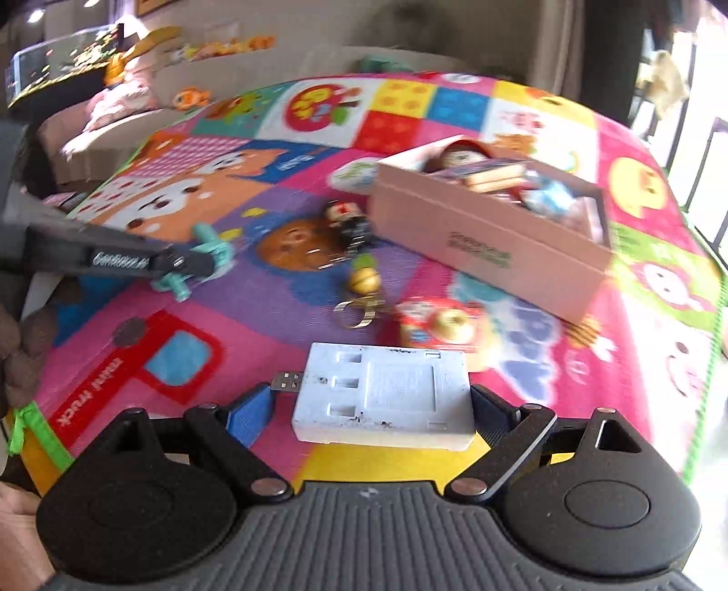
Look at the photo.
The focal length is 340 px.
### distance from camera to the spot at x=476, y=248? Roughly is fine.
That's 25 centimetres.

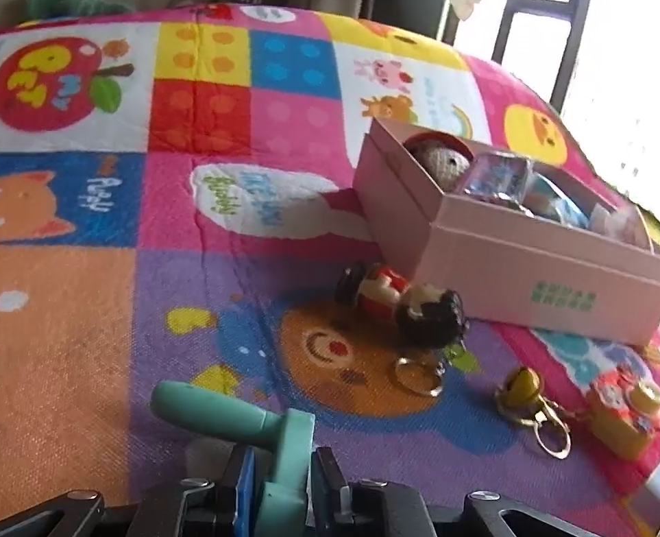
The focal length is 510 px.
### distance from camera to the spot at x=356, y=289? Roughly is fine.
That's 25 centimetres.

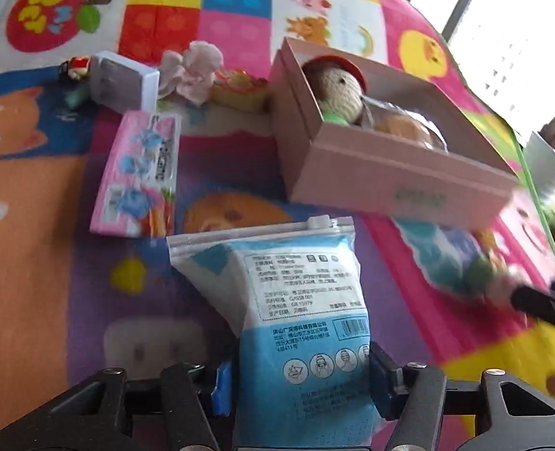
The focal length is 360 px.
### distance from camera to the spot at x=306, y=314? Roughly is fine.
That's 12 centimetres.

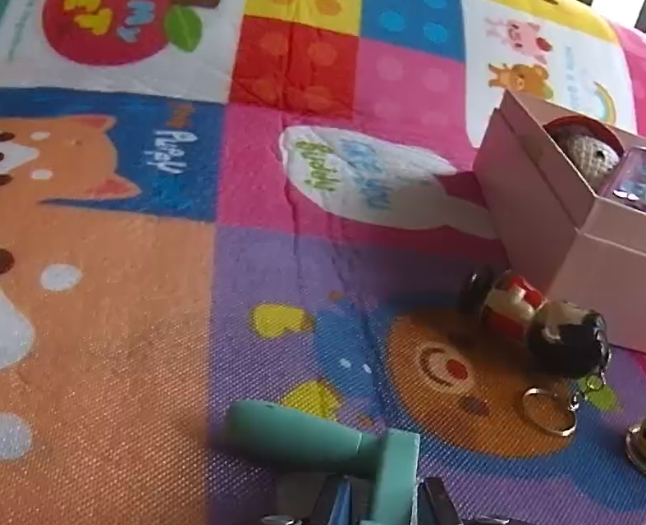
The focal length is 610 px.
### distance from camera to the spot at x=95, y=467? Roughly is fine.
That's 15 centimetres.

